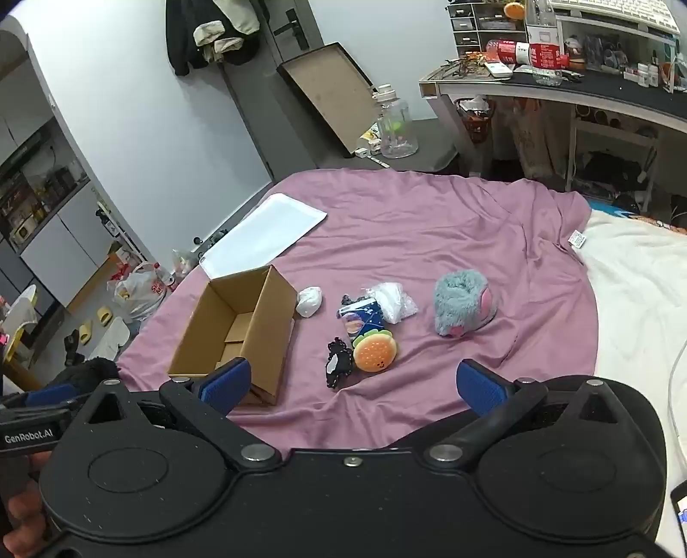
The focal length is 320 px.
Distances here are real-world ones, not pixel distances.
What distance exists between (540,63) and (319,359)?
644mm

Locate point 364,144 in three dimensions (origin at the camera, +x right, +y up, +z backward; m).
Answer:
(0.038, 0.455, -0.986)

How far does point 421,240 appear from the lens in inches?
22.08

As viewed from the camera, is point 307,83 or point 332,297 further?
point 307,83

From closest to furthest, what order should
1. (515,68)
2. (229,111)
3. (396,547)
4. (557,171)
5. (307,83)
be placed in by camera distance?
(396,547) < (515,68) < (557,171) < (307,83) < (229,111)

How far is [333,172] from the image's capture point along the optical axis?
0.86 metres

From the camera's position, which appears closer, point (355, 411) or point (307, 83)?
point (355, 411)

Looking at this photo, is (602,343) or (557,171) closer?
(602,343)

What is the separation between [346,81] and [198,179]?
991 mm

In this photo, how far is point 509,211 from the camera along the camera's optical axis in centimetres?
55.2

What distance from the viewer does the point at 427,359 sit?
15.88 inches

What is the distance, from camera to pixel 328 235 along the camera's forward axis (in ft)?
2.20

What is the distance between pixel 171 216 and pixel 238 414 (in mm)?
1430

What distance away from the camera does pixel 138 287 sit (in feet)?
4.63

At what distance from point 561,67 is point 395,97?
498 millimetres

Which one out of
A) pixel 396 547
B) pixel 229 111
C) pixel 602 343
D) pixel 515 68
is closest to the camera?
pixel 396 547

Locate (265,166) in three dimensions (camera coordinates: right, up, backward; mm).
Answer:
(-552, 739, -1887)

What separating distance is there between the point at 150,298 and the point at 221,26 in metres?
1.39

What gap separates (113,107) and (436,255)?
1.59 metres

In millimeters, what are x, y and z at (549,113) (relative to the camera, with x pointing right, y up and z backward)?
(559, 482, -691)

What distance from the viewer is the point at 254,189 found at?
187.5 cm

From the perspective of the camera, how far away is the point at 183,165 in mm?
1454

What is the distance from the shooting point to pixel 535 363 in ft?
1.15
